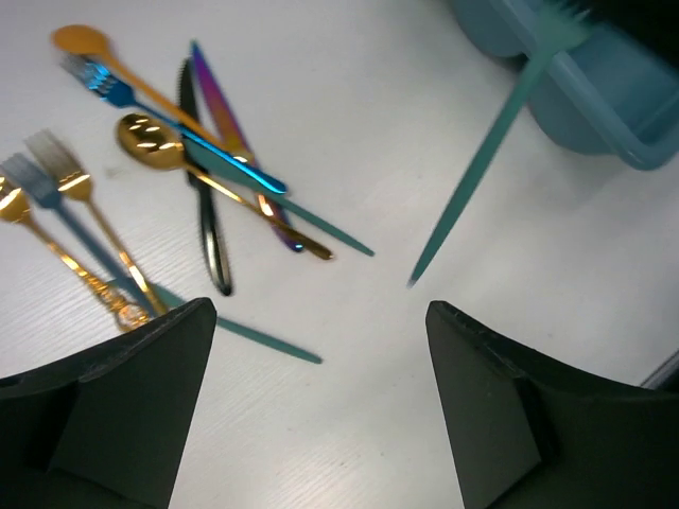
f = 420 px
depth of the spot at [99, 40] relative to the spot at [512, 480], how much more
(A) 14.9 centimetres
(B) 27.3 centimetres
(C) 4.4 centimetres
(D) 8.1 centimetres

(B) 27.3 centimetres

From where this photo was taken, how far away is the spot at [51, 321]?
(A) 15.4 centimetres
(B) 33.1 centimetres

(B) 33.1 centimetres

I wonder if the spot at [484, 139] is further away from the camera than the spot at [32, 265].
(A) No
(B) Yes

(B) Yes

